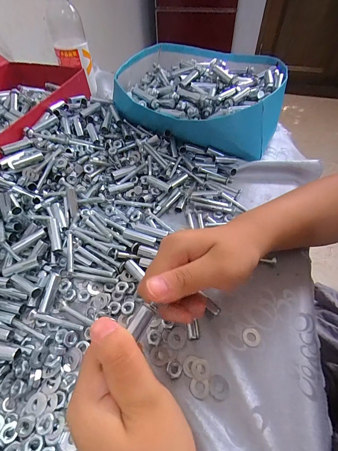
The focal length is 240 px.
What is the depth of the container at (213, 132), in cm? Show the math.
Edge pixels: (116, 70), (280, 115)
True size: about 31.2 cm
Size in the image = sqrt((280 - 116)^2 + (115 - 70)^2) = 170 px
Depth = focal length * true size / size in the image = 240 * 31.2 / 170 = 44.0 cm
